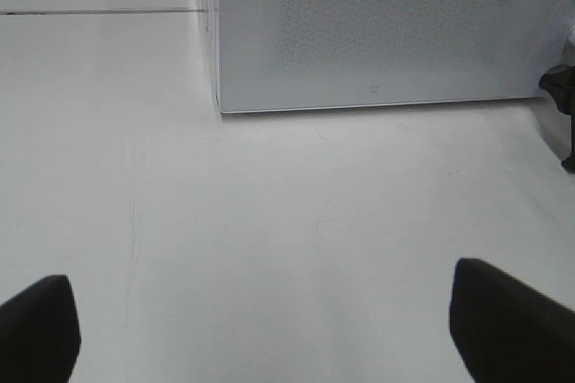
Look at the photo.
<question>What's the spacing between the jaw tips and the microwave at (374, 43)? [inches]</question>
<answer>Distance is 16.7 in.</answer>
